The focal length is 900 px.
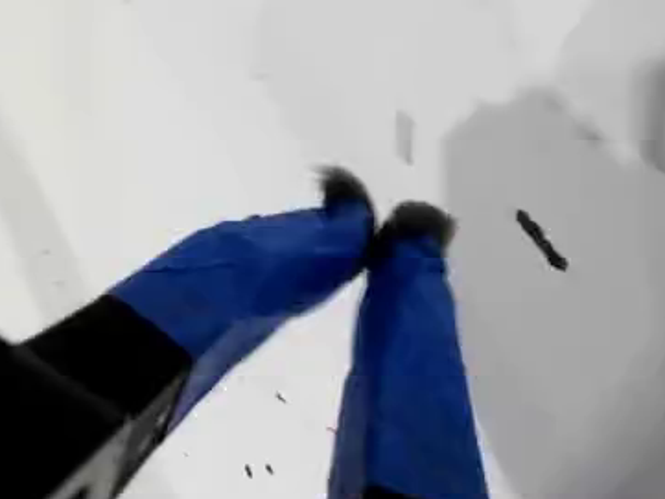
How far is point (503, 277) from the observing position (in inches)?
6.88

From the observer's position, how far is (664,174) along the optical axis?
149 millimetres

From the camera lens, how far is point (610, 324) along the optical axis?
0.525 ft

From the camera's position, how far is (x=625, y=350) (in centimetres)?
15.9
